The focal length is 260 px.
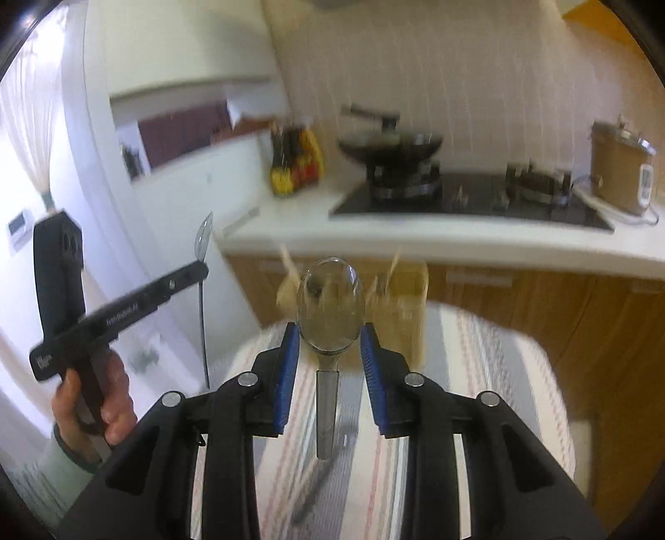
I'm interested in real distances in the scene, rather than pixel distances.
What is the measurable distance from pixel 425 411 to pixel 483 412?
0.78 inches

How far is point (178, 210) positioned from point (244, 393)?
67.2 centimetres

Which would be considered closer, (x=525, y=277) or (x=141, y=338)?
(x=525, y=277)

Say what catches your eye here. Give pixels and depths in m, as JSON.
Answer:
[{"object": "striped cloth", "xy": [498, 374], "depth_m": 0.287}]

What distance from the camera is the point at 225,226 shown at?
2.460ft

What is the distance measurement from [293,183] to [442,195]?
1.663 ft

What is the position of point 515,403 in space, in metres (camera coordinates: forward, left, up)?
(0.241, -0.247, -0.179)

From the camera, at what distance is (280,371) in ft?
0.281

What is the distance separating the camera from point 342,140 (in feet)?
2.106

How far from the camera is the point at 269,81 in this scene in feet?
2.887

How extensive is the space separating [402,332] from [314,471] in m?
0.214

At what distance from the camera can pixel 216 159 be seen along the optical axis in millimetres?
682

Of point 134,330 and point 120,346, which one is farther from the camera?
point 134,330

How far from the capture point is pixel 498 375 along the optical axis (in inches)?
11.29

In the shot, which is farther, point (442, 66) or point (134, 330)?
point (134, 330)

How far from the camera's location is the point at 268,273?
705mm

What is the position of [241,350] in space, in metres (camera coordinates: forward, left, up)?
(0.464, 0.176, -0.158)

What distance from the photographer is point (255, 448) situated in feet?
0.953
